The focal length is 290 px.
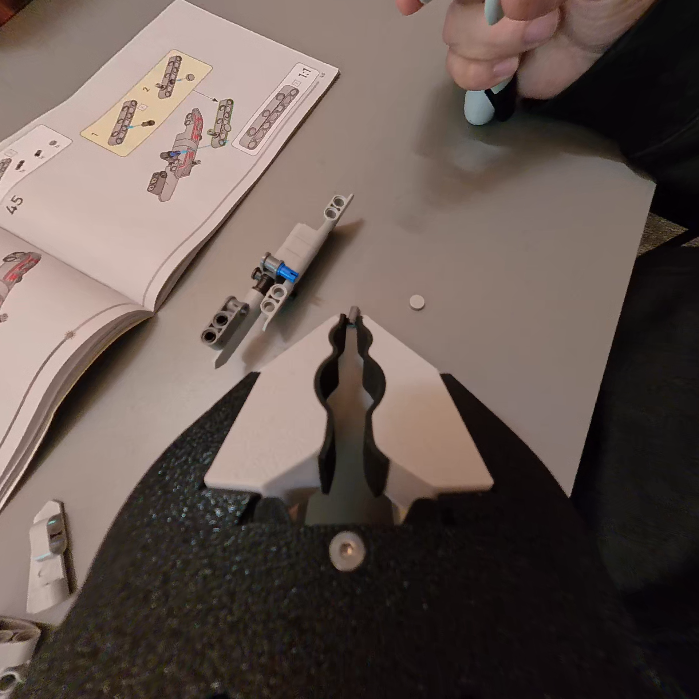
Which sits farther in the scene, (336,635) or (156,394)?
(156,394)

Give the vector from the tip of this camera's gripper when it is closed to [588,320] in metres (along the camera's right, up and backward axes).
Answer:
(0.131, 0.001, -0.008)

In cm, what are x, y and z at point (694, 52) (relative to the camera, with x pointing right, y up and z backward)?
(16.9, 14.6, -14.4)

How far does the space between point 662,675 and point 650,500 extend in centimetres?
6.8

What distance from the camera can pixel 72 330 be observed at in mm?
123

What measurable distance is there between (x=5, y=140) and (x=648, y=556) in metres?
0.398

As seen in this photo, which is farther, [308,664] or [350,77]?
[350,77]

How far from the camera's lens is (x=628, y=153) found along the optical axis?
0.615 ft

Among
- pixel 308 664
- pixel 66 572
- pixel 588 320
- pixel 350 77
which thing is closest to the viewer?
pixel 308 664

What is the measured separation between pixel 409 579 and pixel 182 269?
6.47 inches

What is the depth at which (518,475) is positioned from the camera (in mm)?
66

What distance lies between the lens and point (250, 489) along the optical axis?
6.3cm

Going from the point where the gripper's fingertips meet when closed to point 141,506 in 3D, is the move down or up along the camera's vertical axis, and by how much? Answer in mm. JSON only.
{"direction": "down", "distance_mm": 46}

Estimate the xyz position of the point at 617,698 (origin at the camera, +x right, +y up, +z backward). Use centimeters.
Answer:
(3.3, -4.3, -3.6)

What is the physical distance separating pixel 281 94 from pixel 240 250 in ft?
0.372

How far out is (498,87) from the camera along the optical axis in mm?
166

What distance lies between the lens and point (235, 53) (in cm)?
19.5

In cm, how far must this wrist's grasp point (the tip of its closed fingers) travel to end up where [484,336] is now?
7.2

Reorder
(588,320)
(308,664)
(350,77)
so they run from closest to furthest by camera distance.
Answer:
(308,664), (588,320), (350,77)

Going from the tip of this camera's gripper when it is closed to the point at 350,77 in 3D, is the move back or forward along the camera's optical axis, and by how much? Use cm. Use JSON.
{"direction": "forward", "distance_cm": 4.3}

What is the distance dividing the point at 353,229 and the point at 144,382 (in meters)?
0.134

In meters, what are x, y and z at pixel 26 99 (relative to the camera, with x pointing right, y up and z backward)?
(-0.195, 0.151, -0.177)

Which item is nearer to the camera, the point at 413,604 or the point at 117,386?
the point at 413,604

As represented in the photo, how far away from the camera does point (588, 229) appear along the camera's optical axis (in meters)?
0.176

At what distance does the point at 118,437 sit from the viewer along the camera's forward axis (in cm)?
13.4

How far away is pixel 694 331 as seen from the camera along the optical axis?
0.543 feet

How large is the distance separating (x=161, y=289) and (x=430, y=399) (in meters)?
0.142
